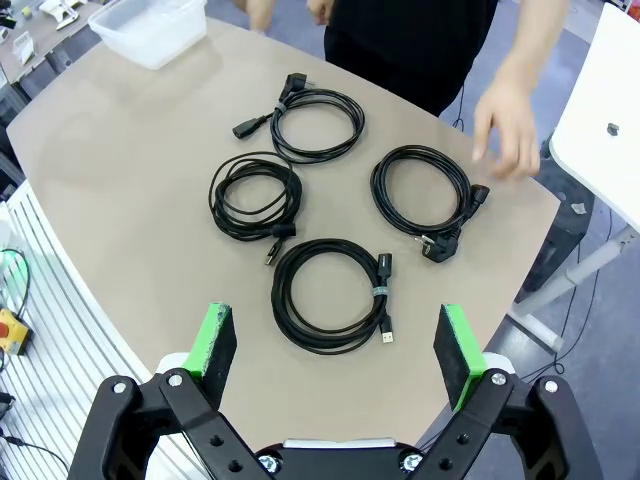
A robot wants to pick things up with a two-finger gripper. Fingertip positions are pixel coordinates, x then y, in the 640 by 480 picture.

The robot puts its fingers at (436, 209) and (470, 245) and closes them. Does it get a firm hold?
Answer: Yes

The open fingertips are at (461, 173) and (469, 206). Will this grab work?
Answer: No

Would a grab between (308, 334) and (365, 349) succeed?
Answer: No

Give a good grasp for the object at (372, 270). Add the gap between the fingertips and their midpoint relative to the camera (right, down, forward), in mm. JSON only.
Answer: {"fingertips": [[265, 297], [300, 296]], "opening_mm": 46, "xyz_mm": [-50, 64, 465]}

